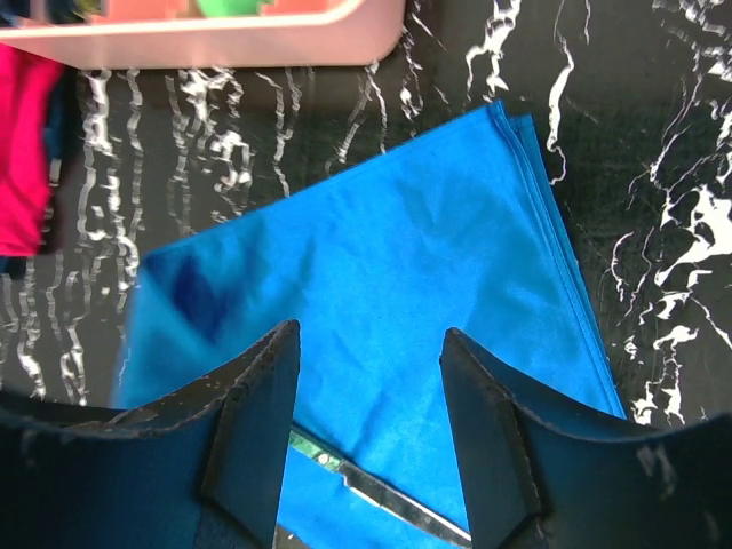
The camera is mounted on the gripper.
How far from the camera would you say pixel (x=154, y=50) is?
A: 16.1cm B: 29.5cm C: 99.1cm D: 54.1cm
B
Pixel (x=188, y=124) — depth?
A: 34.3cm B: 48.4cm C: 68.2cm
A
For the log: distance between pixel (x=364, y=223) and pixel (x=37, y=368)?
A: 34.9cm B: 23.8cm
A
I need to know if pixel (x=364, y=223) is closer than 40cm to the camera.
A: Yes B: No
A
please estimate depth for pixel (x=231, y=156)
A: 33.3cm B: 57.6cm C: 99.7cm D: 172.3cm
A
Please report the distance between the lens and pixel (x=408, y=264).
A: 62.1cm B: 29.7cm C: 271.3cm D: 129.8cm
B
